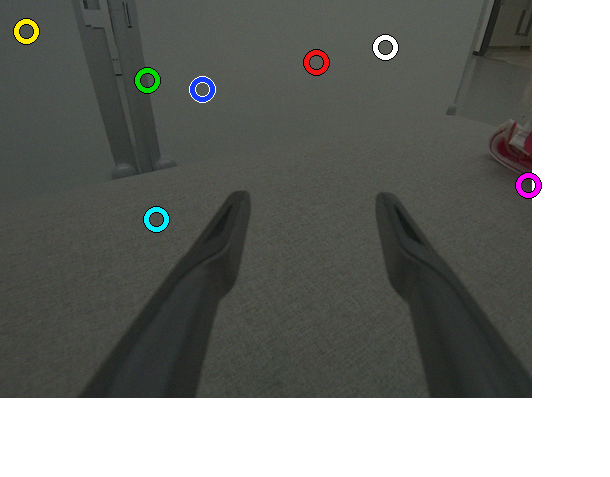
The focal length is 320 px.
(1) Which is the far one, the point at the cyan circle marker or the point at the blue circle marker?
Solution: The point at the blue circle marker.
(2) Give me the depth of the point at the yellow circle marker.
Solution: 443 mm.
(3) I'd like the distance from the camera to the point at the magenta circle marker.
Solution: 290 mm.
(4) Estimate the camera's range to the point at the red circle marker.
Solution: 667 mm.
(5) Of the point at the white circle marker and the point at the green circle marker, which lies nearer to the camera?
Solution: The point at the green circle marker.
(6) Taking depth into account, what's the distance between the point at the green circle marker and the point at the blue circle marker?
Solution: 93 mm.
